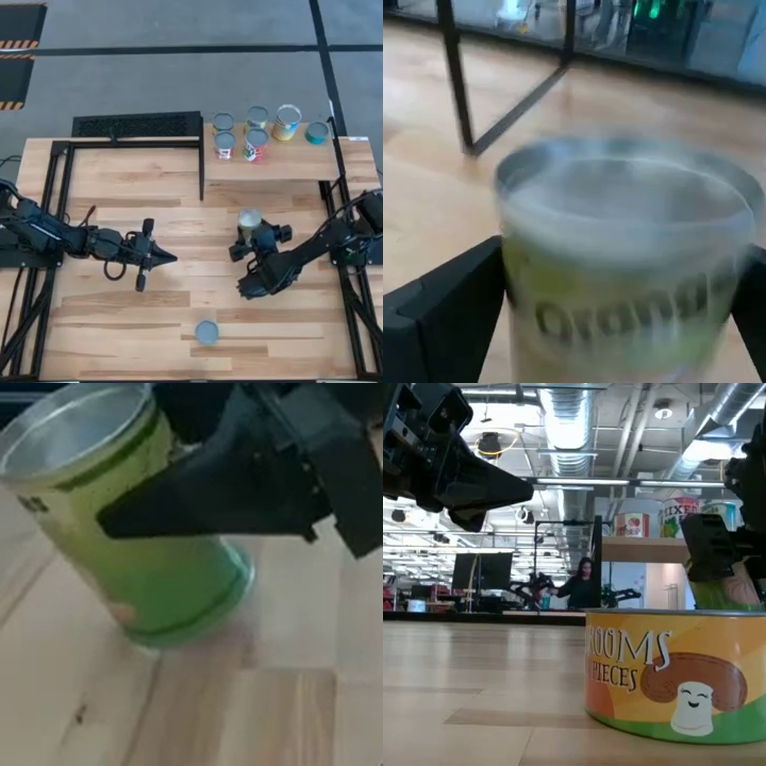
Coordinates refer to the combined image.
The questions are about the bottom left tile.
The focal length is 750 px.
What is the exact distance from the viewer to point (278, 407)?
0.828ft

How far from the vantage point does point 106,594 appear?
32.1cm

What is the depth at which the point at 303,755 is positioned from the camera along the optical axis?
11.04 inches

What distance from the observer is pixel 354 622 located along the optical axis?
1.143ft

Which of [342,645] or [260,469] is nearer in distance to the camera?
[260,469]

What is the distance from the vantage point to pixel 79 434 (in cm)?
31.7

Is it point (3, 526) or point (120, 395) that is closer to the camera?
point (120, 395)

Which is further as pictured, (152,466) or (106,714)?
(106,714)

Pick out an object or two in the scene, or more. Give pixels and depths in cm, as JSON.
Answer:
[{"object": "green-labelled can", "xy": [171, 581], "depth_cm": 31.1}]

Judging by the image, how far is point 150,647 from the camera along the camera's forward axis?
340mm

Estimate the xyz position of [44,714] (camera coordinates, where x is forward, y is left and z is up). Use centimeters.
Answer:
(32.4, 5.5, -5.6)

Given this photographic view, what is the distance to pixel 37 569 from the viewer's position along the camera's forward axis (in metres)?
0.426

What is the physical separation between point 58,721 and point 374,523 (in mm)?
153

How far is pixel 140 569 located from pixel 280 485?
0.230ft

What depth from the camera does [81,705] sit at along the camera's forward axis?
0.326m

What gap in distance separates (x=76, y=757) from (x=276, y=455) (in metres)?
0.136

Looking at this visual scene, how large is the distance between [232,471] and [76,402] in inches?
3.33

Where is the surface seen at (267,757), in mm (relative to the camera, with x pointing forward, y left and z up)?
(283, -28, -69)
